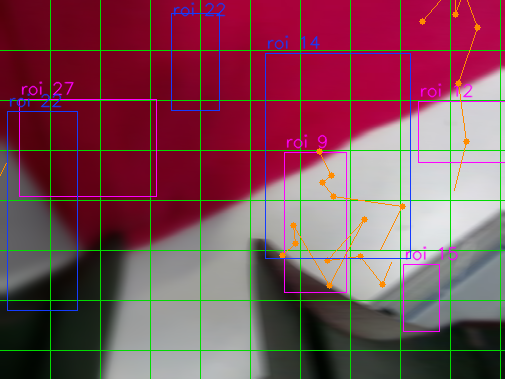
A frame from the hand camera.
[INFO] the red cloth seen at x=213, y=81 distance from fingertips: 62 mm
